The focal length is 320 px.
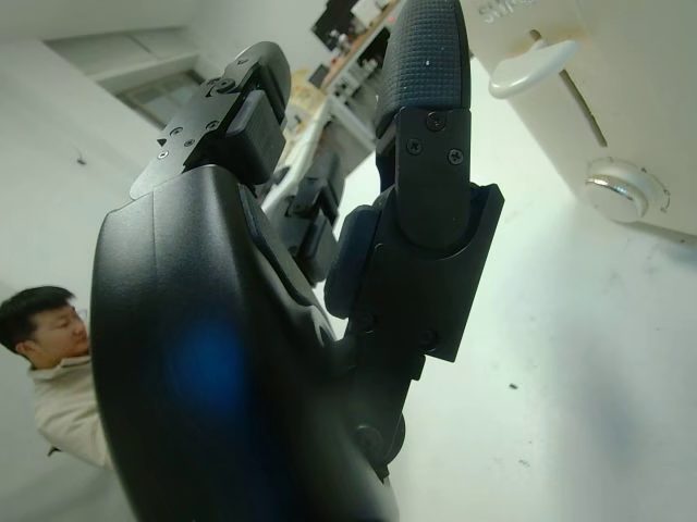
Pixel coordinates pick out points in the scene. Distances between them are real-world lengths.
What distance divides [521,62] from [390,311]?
119 millimetres

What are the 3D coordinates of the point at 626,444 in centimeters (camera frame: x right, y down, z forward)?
(12.3, 8.2, 13.4)

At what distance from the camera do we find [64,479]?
111.7 centimetres

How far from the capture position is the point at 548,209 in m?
0.245

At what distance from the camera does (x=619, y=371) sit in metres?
0.152

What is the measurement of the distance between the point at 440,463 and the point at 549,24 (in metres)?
0.226

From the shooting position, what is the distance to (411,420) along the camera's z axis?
0.748 ft

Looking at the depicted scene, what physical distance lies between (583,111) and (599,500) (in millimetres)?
165

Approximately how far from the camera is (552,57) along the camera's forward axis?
0.111 meters

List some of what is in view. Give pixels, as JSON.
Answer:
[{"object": "person", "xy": [48, 359]}]

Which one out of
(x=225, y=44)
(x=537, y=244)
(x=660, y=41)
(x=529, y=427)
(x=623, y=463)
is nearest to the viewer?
(x=660, y=41)

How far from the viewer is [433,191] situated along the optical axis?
72 millimetres

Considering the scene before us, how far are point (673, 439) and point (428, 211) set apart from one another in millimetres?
150

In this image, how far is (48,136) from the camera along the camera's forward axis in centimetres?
228.9

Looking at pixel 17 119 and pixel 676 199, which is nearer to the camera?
pixel 676 199

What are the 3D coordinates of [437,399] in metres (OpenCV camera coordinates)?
(0.067, 0.101, 0.222)

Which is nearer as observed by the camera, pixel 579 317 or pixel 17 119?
pixel 579 317

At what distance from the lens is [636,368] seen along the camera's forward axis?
0.148 m
